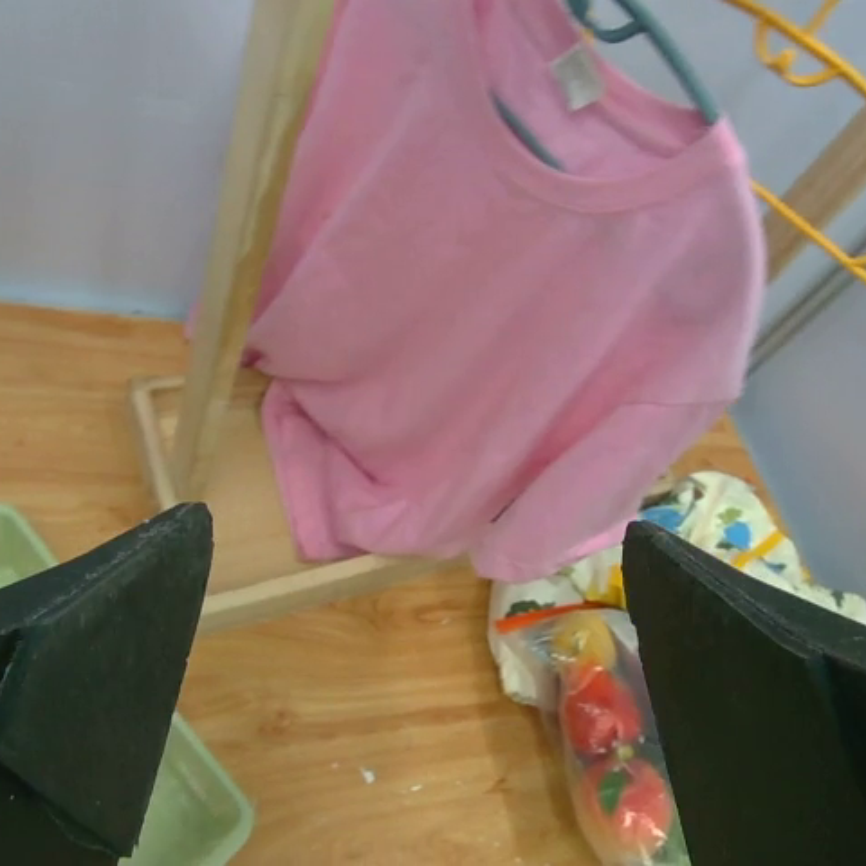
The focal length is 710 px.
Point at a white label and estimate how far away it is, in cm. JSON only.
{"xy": [576, 71], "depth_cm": 39.1}
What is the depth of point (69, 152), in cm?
59.7
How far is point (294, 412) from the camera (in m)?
0.709
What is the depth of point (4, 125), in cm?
56.7
